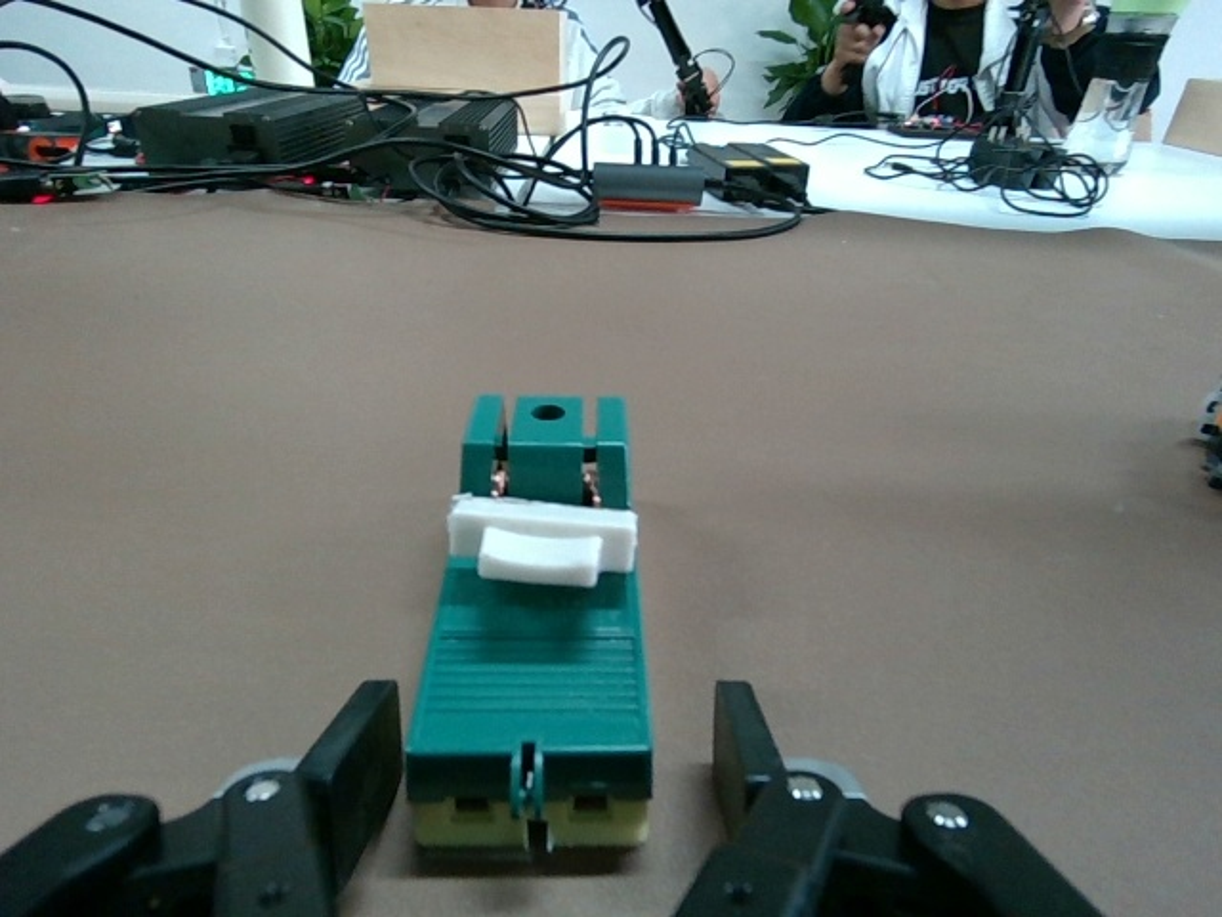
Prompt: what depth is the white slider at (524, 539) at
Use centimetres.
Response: 14.8 centimetres

